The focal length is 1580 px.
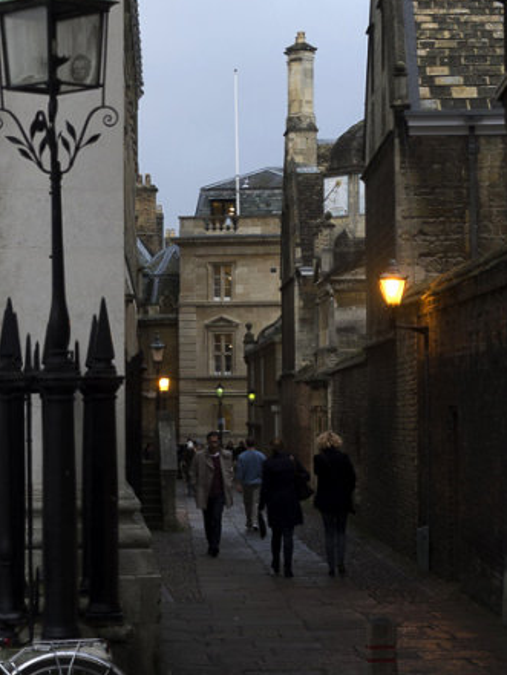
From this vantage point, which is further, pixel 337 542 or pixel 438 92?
pixel 438 92

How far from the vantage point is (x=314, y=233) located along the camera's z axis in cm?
5221

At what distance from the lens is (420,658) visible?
12.5 metres

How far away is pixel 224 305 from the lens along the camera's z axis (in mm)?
76601

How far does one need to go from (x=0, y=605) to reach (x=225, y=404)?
67464mm

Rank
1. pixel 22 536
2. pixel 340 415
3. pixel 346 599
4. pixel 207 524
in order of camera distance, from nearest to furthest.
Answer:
pixel 22 536 < pixel 346 599 < pixel 207 524 < pixel 340 415

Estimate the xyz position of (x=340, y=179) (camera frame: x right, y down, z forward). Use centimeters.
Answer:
(282, -510, 5100)

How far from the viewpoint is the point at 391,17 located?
25.3 m

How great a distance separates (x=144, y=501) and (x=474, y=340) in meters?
13.0

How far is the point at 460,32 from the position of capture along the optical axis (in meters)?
25.1

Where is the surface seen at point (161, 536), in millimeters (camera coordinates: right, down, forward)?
(-1525, 3292, 26264)

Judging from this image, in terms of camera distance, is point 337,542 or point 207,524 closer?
point 337,542

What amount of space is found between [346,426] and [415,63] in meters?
9.40

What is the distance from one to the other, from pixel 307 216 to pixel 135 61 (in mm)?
24566

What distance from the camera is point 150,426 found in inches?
2530

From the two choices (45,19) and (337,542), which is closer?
(45,19)

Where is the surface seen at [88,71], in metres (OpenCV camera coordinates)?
(-0.82, -1.32, 7.72)

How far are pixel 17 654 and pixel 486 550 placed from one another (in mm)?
9799

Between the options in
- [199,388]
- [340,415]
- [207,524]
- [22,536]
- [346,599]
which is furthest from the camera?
[199,388]

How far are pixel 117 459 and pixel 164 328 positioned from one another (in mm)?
68092

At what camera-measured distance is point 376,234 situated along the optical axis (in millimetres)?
26608

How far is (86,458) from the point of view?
8.24 m

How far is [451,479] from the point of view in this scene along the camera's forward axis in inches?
755
